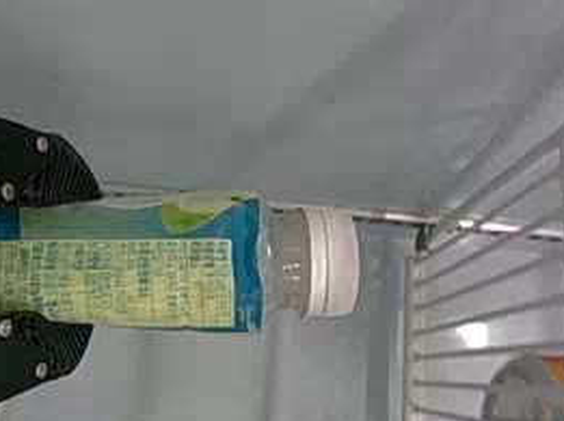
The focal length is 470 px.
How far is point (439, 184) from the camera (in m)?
0.27
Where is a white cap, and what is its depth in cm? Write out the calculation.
Position in the image: (333, 253)
Edges: (332, 210), (332, 316)
Size in pixels = 316 - 210 = 106 px
Real size ≈ 3.4 cm
Distance from the camera = focal length * real size / size in pixels = 470 * 3.4 / 106 = 15.1 cm
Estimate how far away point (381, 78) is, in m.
0.19
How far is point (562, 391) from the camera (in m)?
0.17
